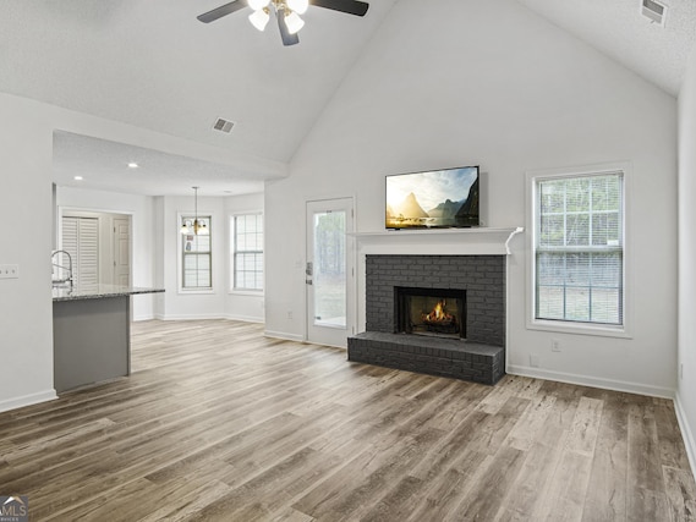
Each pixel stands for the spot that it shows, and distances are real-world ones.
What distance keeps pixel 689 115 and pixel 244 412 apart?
3.92m

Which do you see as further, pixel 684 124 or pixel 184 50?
pixel 184 50

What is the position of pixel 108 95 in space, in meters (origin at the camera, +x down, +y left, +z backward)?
(-1.53, 2.22, -4.15)

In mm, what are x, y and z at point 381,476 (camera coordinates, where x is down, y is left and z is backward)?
(1252, -191, -2628)

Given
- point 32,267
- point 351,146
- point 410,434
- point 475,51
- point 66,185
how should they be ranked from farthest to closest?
point 66,185, point 351,146, point 475,51, point 32,267, point 410,434

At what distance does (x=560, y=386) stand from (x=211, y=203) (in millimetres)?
7020

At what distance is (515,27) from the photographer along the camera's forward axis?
15.5ft

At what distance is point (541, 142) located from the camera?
4.58 metres

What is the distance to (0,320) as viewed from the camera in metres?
3.62

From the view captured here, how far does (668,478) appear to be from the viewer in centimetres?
263

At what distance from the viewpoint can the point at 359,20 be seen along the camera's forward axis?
5295 millimetres

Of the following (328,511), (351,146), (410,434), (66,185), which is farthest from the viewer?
(66,185)

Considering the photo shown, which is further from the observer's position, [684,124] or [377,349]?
[377,349]

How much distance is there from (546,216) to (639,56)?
5.18 ft

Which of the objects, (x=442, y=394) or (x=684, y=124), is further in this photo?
(x=442, y=394)

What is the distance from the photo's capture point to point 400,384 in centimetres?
443

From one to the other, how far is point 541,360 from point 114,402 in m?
4.07

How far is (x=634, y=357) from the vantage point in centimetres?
417

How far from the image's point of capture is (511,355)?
4797 mm

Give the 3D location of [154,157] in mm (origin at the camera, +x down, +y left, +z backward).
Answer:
(-1192, 2218, -5138)

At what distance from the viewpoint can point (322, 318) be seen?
20.8 feet

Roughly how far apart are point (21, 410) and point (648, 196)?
5683 millimetres

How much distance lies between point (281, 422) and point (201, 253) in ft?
20.5
